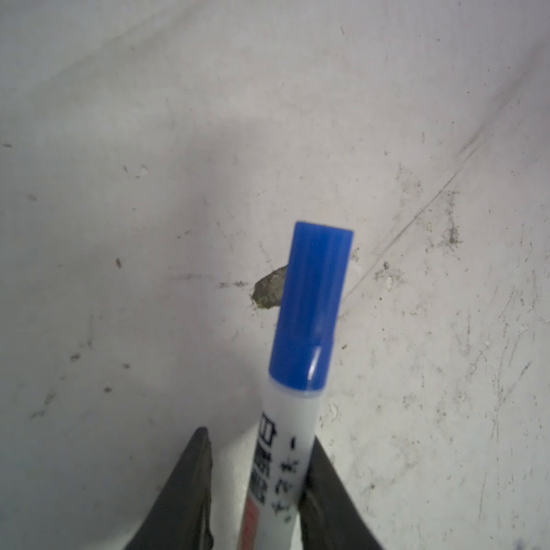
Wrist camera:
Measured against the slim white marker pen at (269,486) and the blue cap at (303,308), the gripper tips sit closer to the slim white marker pen.
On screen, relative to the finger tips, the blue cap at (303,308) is higher.
